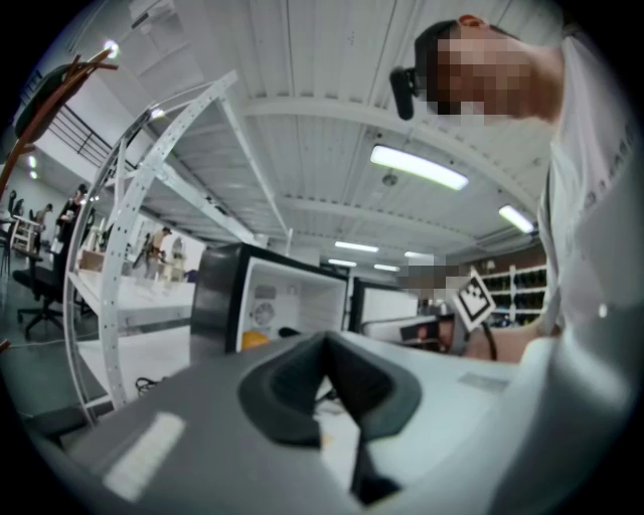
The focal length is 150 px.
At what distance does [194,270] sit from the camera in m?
3.049

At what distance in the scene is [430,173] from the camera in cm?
132.7

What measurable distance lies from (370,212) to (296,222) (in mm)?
2035

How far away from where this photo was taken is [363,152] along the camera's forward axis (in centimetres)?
165.5

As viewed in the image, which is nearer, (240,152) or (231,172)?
(240,152)

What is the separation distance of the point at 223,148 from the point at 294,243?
475.1cm

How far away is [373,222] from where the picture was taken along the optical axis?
3418mm

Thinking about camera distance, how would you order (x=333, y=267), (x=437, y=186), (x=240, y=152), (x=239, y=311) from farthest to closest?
(x=333, y=267)
(x=437, y=186)
(x=240, y=152)
(x=239, y=311)

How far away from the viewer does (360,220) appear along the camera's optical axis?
3.369 meters

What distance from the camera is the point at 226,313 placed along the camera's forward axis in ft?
0.717

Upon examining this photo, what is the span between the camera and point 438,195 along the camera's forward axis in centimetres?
208.4

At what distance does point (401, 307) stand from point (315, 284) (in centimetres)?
39.5

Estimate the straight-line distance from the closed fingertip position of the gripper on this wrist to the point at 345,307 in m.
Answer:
0.446

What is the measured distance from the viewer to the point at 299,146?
1684mm

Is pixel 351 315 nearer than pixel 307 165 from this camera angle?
Yes

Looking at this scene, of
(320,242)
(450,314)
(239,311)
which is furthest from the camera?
(320,242)

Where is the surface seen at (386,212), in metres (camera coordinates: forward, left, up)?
(2.959, -1.321, 0.939)

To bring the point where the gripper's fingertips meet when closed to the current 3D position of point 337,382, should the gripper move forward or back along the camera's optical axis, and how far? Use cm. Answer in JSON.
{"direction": "back", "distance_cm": 2.2}

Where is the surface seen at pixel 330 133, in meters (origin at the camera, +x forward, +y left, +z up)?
(1.453, -0.080, 1.430)

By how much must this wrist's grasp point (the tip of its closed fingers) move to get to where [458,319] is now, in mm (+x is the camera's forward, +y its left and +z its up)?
(35, -161, -24)

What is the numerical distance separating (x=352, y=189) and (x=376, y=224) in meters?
1.364

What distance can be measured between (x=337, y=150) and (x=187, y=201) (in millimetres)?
1852

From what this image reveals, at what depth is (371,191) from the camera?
94.35 inches

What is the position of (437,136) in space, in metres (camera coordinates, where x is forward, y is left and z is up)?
(1.055, -1.135, 1.215)

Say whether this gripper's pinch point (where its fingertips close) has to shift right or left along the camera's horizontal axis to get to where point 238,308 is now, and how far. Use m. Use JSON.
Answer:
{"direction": "left", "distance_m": 0.151}

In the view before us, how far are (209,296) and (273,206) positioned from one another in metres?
1.163

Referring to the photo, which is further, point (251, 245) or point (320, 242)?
point (320, 242)
